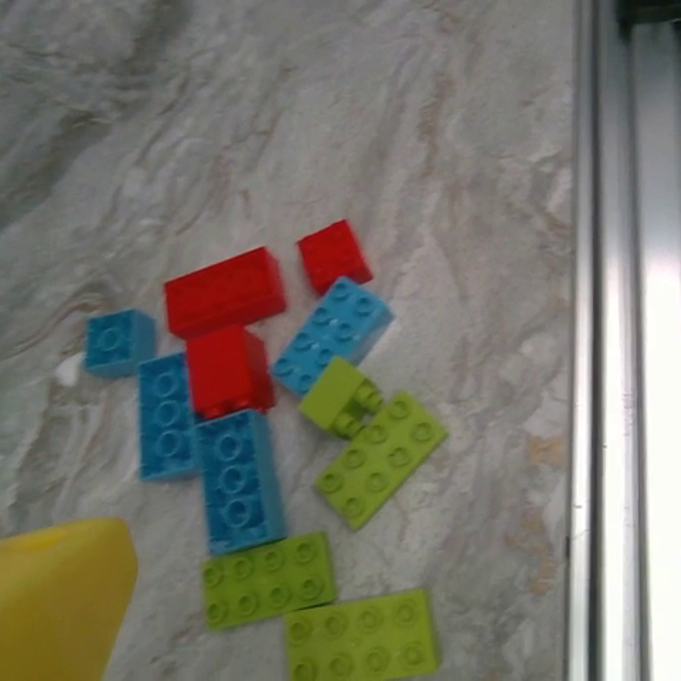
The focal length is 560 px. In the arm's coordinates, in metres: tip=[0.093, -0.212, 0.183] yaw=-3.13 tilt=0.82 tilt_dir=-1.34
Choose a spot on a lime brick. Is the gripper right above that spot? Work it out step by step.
Lime brick: pixel (278, 578)
Spot straight below the gripper: (499, 546)
Offset right in the image ≈ -0.102 m
Offset up in the image ≈ -0.015 m
Image right, in the arm's axes = (cos(yaw), sin(yaw)) = (cos(-3.13), sin(-3.13)) = (-1.000, -0.012)
Image up, in the arm's axes = (-sin(yaw), cos(yaw)) = (0.012, -1.000)
Move = offset right · image right + offset up · image up = -0.102 · (-1.000, -0.012) + (-0.015) · (0.012, -1.000) = (0.102, 0.016) m
Goal = tip + move = (0.093, -0.212) + (0.102, 0.016) = (0.195, -0.196) m
Distance to move = √(0.102² + 0.016²) = 0.103 m
Lined up (within 0.02 m)? 0.103 ≥ 0.02, so no
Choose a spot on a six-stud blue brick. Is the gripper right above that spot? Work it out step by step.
Six-stud blue brick: pixel (348, 319)
Spot straight below the gripper: (499, 546)
Offset right in the image ≈ -0.068 m
Offset up in the image ≈ 0.109 m
Image right, in the arm's axes = (cos(yaw), sin(yaw)) = (cos(-3.13), sin(-3.13)) = (-1.000, -0.012)
Image up, in the arm's axes = (-sin(yaw), cos(yaw)) = (0.012, -1.000)
Move = offset right · image right + offset up · image up = -0.068 · (-1.000, -0.012) + 0.109 · (0.012, -1.000) = (0.069, -0.108) m
Goal = tip + move = (0.093, -0.212) + (0.069, -0.108) = (0.162, -0.320) m
Distance to move = √(0.069² + (-0.108)²) = 0.128 m
Lined up (within 0.02 m)? 0.128 ≥ 0.02, so no
